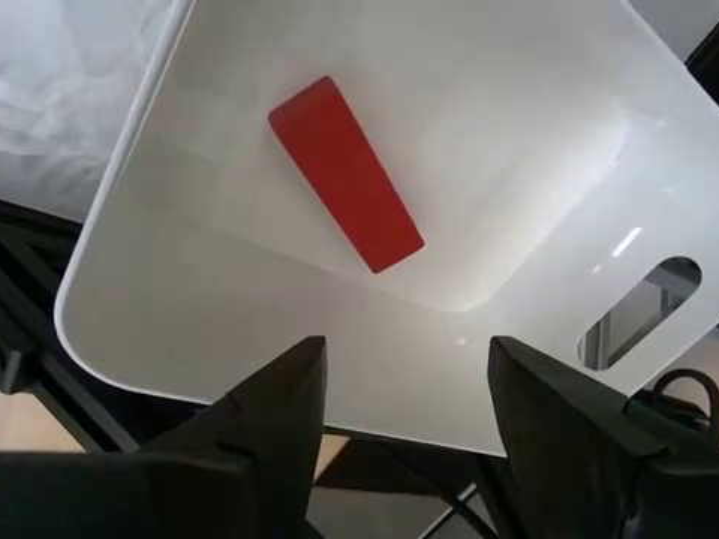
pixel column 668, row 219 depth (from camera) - 18.7 cm
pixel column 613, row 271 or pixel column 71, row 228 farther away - pixel column 613, row 271
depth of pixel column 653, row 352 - 18.1 cm
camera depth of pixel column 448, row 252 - 22.8 cm
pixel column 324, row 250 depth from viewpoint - 20.9 cm
